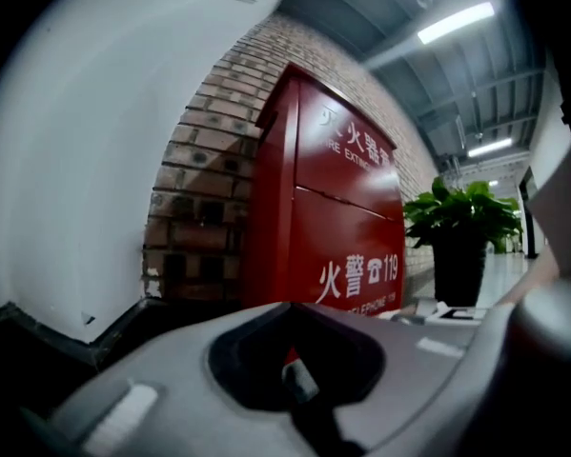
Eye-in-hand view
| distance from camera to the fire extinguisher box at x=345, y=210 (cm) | 18.8 |
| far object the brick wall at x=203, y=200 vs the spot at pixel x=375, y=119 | spot at pixel x=375, y=119 |
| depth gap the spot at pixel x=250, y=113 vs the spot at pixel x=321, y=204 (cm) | 18.2 |
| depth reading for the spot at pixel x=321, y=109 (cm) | 19.3 |
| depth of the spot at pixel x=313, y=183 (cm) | 16.6 |
